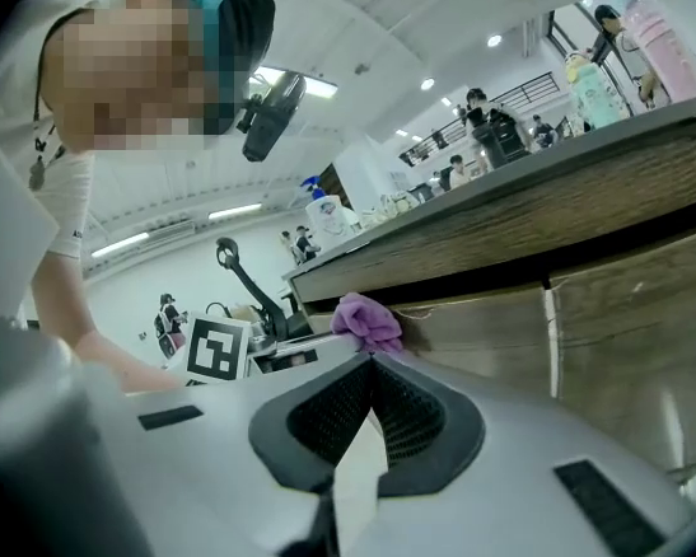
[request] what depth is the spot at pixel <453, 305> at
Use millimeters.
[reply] 166 millimeters
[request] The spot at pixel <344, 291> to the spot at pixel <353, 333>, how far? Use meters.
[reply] 0.065 meters
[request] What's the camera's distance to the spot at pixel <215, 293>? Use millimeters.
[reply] 4029 millimeters
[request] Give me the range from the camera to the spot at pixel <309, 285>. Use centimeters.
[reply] 33.0 centimeters
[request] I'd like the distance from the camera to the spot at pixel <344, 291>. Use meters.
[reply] 0.268 meters
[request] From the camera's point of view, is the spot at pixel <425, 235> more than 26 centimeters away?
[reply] nope
